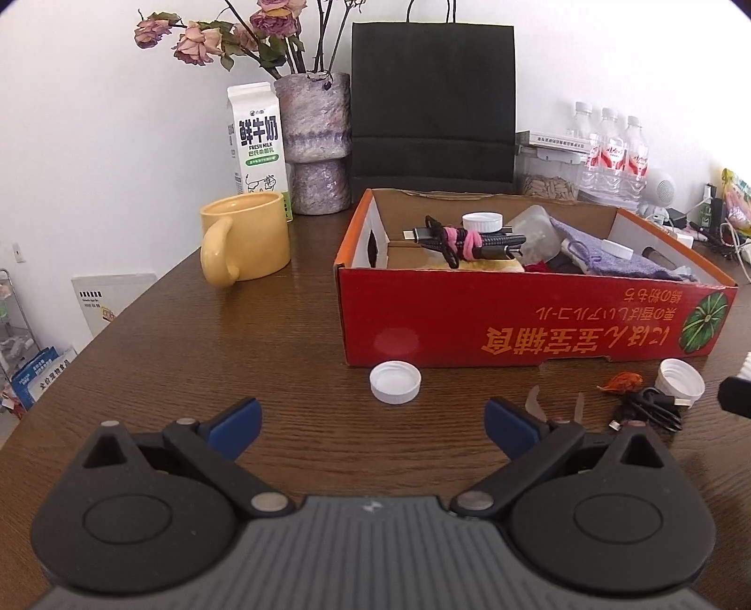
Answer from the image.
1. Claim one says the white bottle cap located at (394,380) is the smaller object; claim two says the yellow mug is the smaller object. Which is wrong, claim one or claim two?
Claim two
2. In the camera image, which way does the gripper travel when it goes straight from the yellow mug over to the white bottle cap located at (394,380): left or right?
Right
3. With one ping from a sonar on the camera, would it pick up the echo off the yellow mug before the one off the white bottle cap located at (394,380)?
No
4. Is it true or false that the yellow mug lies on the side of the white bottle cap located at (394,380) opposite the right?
True
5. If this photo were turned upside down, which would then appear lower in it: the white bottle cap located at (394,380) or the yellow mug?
The yellow mug
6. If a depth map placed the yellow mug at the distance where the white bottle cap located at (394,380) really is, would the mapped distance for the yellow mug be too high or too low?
Too low
